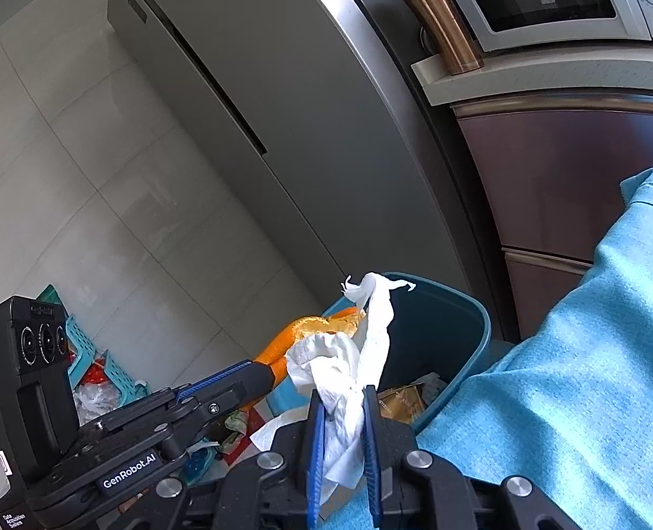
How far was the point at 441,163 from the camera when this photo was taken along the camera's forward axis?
1.864ft

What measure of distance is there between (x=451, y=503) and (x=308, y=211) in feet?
3.08

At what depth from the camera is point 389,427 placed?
8.3cm

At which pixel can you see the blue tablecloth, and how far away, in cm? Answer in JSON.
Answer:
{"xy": [604, 376], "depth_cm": 10.4}

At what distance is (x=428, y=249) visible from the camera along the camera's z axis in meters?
0.69

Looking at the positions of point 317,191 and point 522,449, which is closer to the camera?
point 522,449

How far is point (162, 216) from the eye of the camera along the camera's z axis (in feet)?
3.72

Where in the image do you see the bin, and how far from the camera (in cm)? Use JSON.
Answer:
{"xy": [466, 334], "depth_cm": 28.1}

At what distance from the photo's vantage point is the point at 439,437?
0.14 meters

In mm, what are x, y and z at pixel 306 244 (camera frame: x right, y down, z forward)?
(-69, -71, 1151)

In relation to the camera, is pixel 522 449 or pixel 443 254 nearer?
pixel 522 449

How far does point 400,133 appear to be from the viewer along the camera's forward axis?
0.51m

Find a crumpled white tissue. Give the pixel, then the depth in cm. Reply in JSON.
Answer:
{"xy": [349, 371], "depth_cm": 11.0}

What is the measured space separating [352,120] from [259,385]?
1.741ft

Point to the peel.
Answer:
[316, 326]

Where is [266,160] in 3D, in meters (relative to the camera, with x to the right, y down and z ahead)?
(-0.175, -0.309, 0.918)

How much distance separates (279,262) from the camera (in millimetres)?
1426

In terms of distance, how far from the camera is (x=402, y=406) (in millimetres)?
303

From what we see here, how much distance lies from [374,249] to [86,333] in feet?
3.54

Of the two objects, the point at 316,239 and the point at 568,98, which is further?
the point at 316,239

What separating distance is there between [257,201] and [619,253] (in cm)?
114.1

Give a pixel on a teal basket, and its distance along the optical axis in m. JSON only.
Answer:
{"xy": [88, 371], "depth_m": 0.823}
